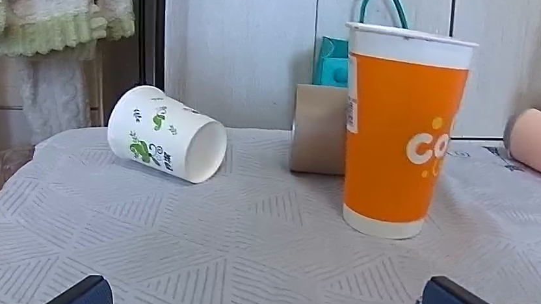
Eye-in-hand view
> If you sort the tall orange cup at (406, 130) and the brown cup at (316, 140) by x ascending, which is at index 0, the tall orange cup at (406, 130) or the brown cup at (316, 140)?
The brown cup.
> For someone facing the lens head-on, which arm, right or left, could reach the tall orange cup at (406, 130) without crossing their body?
Left.
